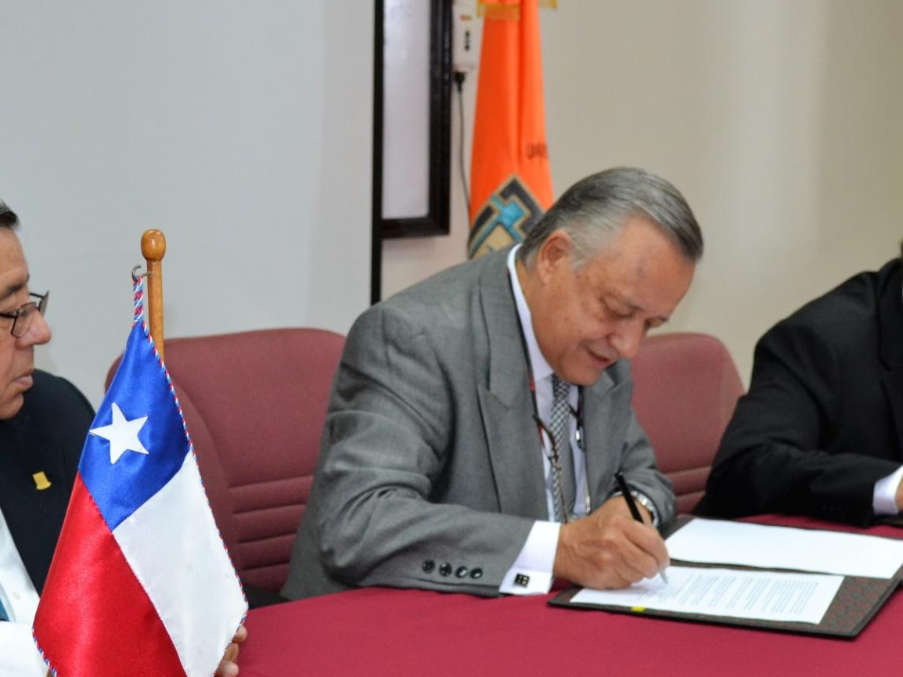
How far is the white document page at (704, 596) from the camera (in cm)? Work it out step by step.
Edges: (577, 591), (829, 607)
Physical size ≈ 33.6 cm
Size in the image = √((829 − 577)² + (607 − 591)²) = 253 px
Focal length ≈ 1630 px
Depth = focal length × physical size / size in the image = 1630 × 33.6 / 253 = 216.5 cm
